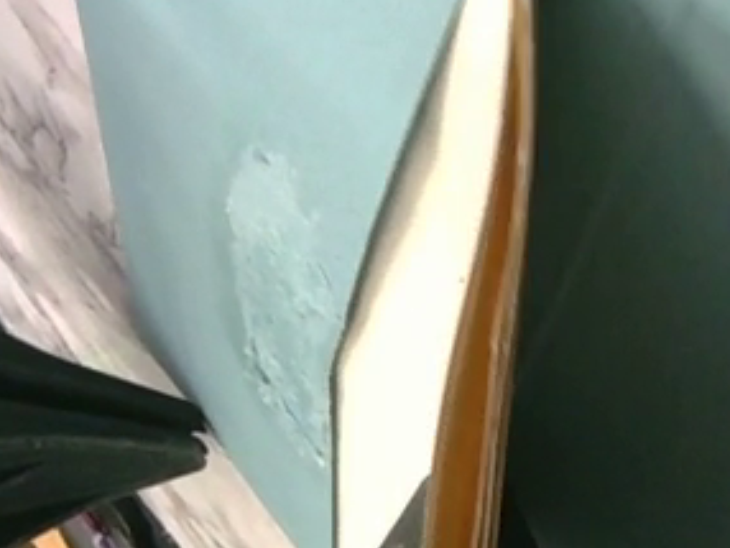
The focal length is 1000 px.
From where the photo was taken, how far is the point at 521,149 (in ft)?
0.301

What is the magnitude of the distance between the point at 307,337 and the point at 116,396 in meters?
0.102

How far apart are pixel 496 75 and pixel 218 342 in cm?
14.2

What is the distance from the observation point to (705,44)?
0.254ft

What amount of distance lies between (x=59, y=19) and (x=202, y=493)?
0.171 meters

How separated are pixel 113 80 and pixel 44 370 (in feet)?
0.281

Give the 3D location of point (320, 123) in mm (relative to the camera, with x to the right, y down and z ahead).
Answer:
(-5, -20, 137)

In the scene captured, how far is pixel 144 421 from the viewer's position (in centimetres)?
26.8

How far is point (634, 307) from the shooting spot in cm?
9.8

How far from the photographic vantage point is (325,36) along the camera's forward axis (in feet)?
0.411

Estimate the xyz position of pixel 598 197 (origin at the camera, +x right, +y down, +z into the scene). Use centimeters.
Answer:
(2.3, -0.7, 9.6)

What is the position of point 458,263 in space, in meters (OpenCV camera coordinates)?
(0.011, -0.001, 0.122)

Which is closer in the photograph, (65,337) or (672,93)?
(672,93)

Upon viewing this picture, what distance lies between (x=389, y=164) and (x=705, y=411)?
1.98 inches

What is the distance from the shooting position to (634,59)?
0.085m

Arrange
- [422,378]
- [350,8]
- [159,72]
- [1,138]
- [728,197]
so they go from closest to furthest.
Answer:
[728,197]
[350,8]
[422,378]
[159,72]
[1,138]

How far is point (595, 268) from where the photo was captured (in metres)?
0.101

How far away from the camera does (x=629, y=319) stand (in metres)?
0.100

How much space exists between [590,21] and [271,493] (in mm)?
189

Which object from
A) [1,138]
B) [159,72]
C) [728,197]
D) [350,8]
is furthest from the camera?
[1,138]

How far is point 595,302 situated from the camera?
0.337ft

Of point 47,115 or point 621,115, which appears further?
point 47,115

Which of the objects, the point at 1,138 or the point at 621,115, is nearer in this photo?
the point at 621,115
